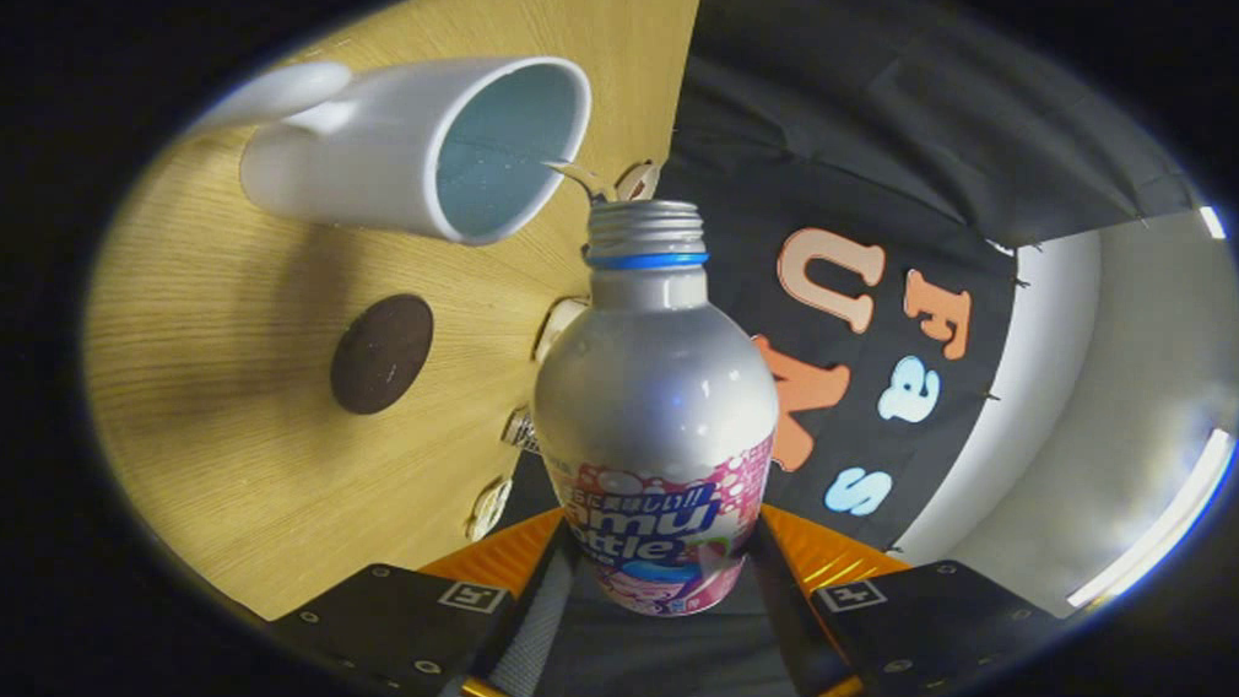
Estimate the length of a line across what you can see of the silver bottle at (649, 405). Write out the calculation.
Real size ≈ 6.2 cm
Opposite edges: (534, 385), (773, 428)
Apparent size = sqrt((773 - 534)^2 + (428 - 385)^2) = 243 px
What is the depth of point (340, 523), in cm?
20.6
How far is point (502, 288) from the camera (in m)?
0.37
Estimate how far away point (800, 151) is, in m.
0.68
